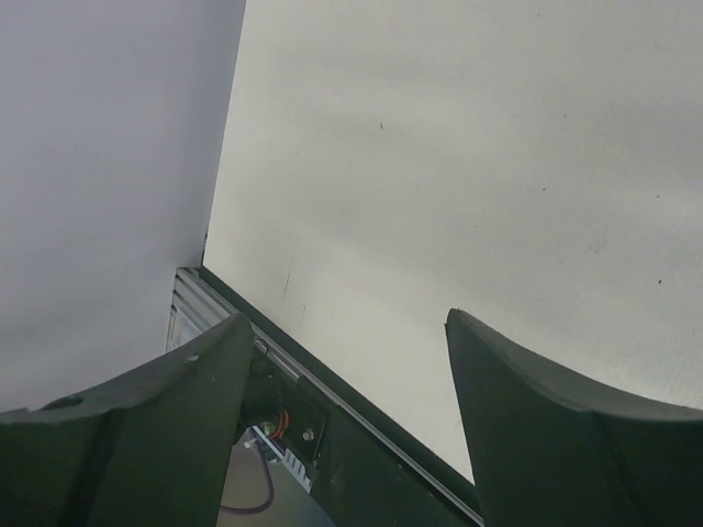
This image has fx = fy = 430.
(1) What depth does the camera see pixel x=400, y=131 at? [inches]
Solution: Estimated at 16.1 in.
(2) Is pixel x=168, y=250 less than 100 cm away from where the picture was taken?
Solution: Yes.
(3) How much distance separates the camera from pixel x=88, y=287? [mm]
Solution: Close to 653 mm.
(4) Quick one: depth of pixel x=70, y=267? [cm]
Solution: I'd estimate 62.4 cm.
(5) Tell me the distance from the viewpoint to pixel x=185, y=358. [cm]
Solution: Approximately 10.0 cm.
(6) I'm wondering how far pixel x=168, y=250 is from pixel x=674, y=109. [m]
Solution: It's about 0.691 m.
